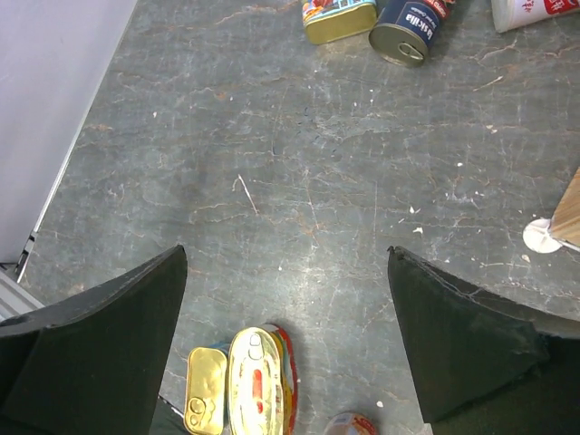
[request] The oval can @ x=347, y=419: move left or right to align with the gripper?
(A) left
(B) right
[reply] A
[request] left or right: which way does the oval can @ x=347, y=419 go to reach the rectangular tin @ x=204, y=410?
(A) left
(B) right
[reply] A
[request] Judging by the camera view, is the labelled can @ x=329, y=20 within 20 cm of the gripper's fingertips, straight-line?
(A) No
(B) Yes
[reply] A
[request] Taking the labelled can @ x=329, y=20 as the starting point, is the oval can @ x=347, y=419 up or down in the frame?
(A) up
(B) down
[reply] B
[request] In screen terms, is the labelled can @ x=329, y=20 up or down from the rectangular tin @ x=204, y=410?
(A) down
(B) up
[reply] B
